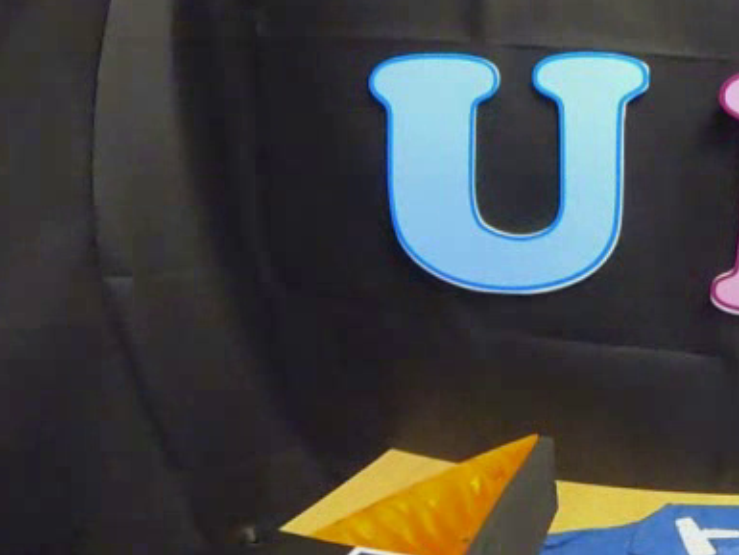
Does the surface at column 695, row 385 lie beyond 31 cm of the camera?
yes

